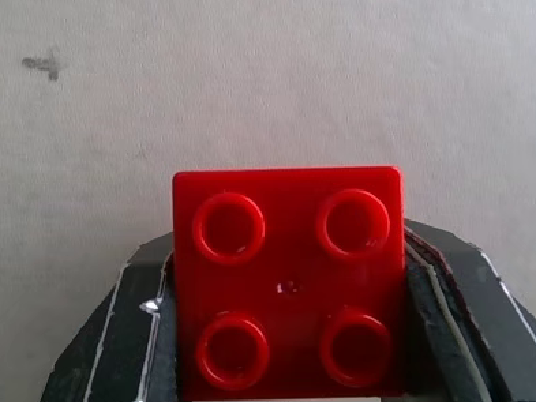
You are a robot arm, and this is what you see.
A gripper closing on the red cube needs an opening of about 31 mm.
